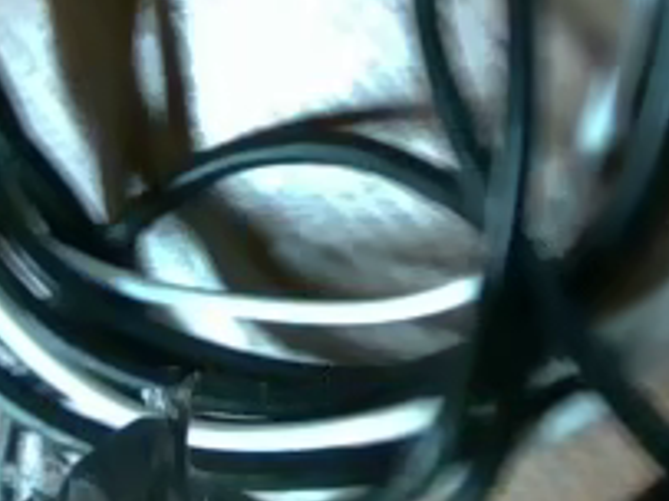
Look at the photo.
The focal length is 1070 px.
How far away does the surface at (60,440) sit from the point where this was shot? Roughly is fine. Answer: Approx. 15 centimetres
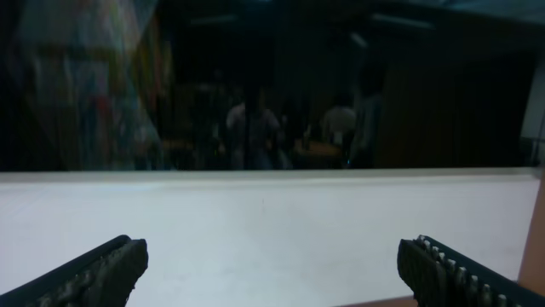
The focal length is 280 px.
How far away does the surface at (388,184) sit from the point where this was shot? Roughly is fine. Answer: Approx. 72 centimetres
